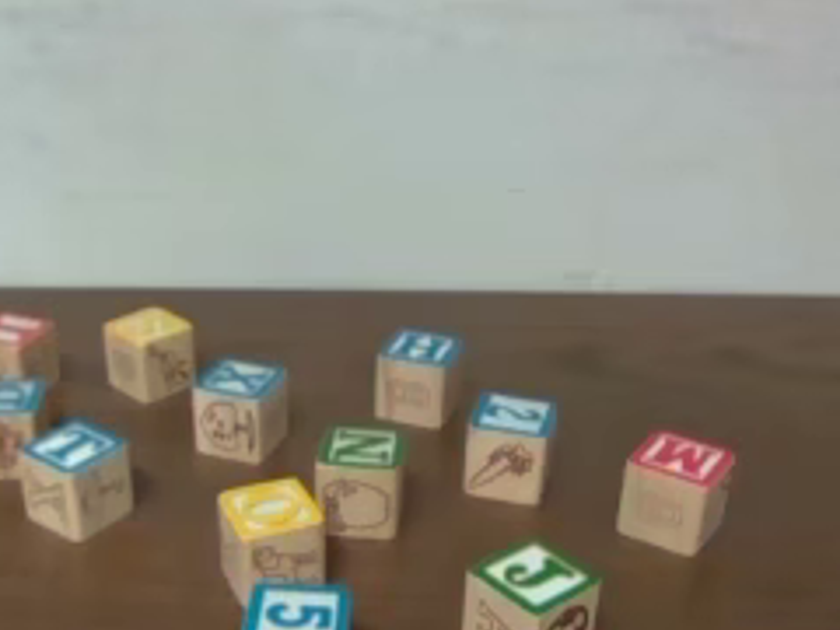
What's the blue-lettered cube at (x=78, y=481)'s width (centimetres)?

4.0 cm

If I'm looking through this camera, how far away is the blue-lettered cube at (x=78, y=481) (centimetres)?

41.0 cm

